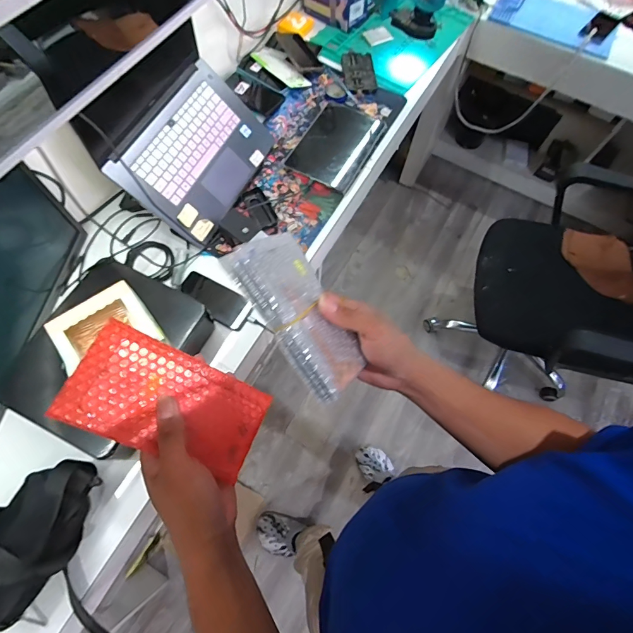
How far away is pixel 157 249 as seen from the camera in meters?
0.794

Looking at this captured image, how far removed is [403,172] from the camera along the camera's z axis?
1.704 meters

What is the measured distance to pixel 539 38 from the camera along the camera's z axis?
102.6cm

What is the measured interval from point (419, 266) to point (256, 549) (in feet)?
4.195

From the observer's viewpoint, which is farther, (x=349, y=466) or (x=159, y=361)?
(x=349, y=466)

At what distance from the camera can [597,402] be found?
57.81 inches

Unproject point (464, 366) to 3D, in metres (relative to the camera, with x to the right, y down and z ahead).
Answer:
(0.604, 0.206, 1.489)

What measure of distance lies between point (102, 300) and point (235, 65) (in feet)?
2.423

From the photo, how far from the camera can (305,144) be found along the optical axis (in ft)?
3.033

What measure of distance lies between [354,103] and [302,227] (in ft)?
1.310

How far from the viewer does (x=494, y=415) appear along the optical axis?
0.405 metres

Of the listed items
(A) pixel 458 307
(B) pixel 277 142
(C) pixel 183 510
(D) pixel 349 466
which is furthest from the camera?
(A) pixel 458 307

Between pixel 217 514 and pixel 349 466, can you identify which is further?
pixel 349 466

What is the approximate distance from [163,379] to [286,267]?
0.157m

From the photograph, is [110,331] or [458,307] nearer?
[110,331]

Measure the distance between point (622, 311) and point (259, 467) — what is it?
49.74 inches

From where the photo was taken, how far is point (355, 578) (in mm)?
315

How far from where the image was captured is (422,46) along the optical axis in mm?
1045

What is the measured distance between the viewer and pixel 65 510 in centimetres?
53.5

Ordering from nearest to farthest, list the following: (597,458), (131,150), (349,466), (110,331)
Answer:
(597,458) < (110,331) < (131,150) < (349,466)

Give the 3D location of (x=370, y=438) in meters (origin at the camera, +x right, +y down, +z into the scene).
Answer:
(0.203, 0.460, 1.368)

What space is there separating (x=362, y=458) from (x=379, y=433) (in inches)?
4.58

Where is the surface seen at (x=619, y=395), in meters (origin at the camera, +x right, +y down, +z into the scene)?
(1.180, 0.309, 1.417)
